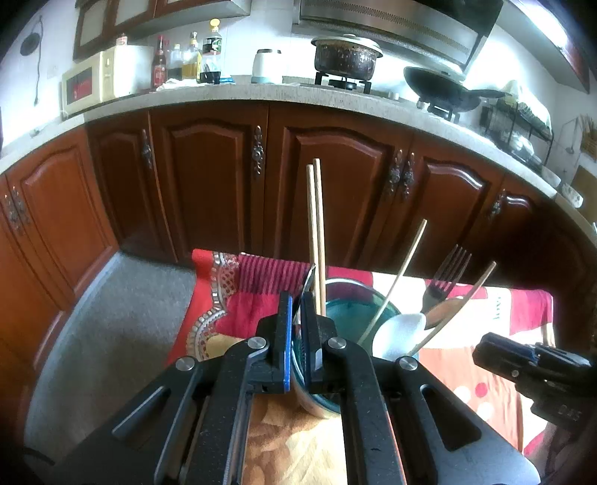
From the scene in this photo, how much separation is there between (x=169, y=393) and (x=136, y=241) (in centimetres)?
113.6

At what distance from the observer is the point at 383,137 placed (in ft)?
1.783

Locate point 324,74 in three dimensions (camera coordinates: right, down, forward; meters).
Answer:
(0.109, -0.622, 0.668)

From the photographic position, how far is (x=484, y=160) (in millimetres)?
506

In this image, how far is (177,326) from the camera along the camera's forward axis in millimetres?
800

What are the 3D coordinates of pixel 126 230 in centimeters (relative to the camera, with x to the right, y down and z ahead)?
(-80.3, -6.7, 88.4)

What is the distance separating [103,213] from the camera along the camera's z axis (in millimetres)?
800

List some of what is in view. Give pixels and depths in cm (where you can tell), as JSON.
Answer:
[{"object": "pot", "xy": [345, 56], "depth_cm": 53.0}, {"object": "microwave", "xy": [93, 84]}, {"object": "stone counter", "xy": [261, 93], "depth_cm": 49.1}, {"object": "cup", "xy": [347, 310], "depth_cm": 21.8}, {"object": "fork", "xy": [444, 276]}]

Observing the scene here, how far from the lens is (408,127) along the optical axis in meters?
0.507

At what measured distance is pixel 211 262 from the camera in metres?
0.337

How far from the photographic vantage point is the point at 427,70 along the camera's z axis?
0.527 metres

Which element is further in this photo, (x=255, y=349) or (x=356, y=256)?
(x=356, y=256)

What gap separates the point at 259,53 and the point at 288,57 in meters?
0.402

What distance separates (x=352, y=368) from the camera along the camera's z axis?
0.063 meters

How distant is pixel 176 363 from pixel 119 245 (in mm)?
1272

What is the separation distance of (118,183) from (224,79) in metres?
0.620

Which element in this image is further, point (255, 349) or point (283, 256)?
point (283, 256)

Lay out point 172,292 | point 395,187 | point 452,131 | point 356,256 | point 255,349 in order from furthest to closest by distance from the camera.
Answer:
point 172,292, point 356,256, point 395,187, point 452,131, point 255,349
